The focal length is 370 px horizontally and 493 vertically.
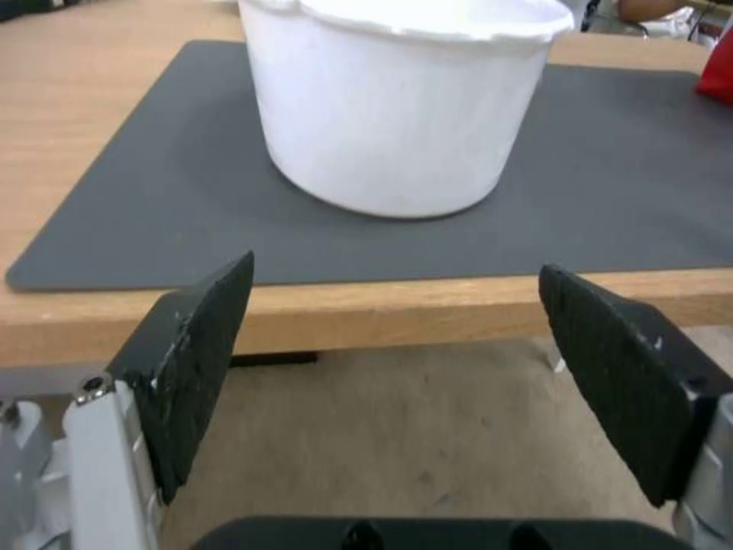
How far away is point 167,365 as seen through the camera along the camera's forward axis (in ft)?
0.261

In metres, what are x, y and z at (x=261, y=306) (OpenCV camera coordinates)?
(-0.053, 0.011, 0.191)

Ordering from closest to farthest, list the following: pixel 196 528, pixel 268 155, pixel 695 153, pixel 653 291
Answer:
pixel 653 291 → pixel 268 155 → pixel 695 153 → pixel 196 528

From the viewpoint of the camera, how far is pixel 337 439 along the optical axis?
1.030 metres

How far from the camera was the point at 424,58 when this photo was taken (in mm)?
194

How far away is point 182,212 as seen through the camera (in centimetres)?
23.8

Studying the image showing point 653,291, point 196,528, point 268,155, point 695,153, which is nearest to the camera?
point 653,291

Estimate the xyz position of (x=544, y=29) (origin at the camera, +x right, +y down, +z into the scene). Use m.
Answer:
(0.100, -0.103, 0.206)

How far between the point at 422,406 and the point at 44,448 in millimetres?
1102

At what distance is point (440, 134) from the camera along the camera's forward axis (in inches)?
8.77

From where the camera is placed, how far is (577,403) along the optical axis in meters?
1.174

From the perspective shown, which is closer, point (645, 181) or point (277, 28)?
point (277, 28)

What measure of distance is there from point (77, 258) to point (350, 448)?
89.8cm

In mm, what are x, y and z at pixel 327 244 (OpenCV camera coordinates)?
(-23, -15, 229)

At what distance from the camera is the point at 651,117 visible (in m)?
0.462

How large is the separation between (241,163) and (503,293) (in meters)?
0.202

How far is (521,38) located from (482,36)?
25mm

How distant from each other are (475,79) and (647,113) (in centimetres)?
40.3

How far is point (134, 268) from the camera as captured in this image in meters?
0.201

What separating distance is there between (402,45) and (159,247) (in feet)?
0.520

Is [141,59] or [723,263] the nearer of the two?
[723,263]

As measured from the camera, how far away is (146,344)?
84mm

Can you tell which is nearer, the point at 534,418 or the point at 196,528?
the point at 196,528
